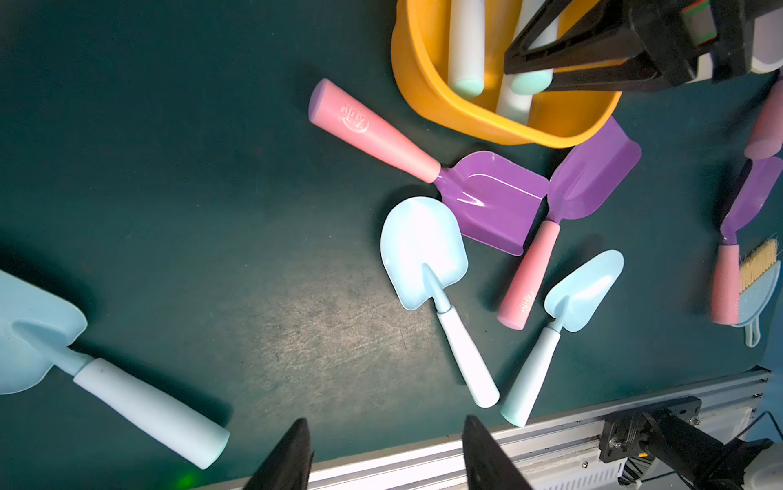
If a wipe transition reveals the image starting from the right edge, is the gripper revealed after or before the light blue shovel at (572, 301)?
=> after
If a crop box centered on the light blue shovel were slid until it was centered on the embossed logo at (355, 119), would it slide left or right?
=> left
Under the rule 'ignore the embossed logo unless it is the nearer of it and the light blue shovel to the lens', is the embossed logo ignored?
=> no
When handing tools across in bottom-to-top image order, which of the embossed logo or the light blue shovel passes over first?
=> the light blue shovel
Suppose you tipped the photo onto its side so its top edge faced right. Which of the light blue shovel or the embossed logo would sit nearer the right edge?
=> the embossed logo
